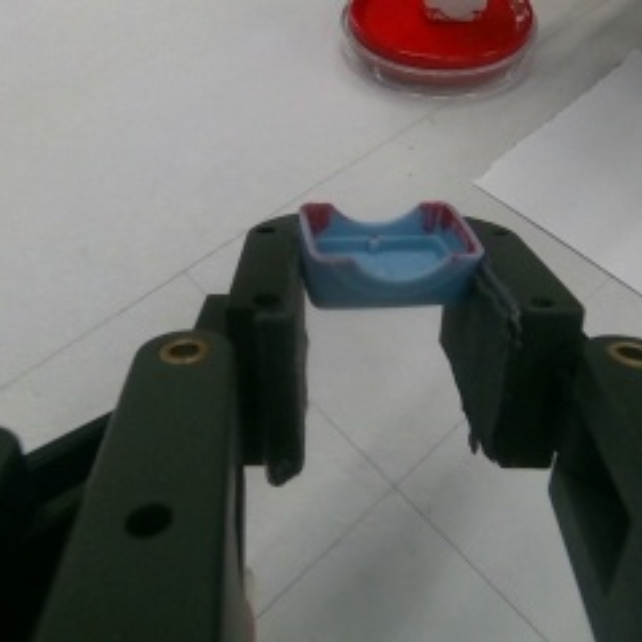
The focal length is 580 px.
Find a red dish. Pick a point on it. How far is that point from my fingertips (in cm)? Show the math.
Where the fingertips would meet: pixel (362, 296), depth ≈ 10.8 cm
Red dish: pixel (440, 41), depth ≈ 22.9 cm
Forward = object depth − fingertip depth = 22.9 − 10.8 = 12.1 cm
Right of the fingertips ≈ 3.6 cm
Down from the fingertips ≈ -10.6 cm
Total distance = √(forward² + right² + down²) = √(12.1² + 3.6² + (-10.6)²) = 16.5 cm
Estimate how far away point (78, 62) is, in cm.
24.5
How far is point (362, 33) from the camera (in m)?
0.227
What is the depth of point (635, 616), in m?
0.061
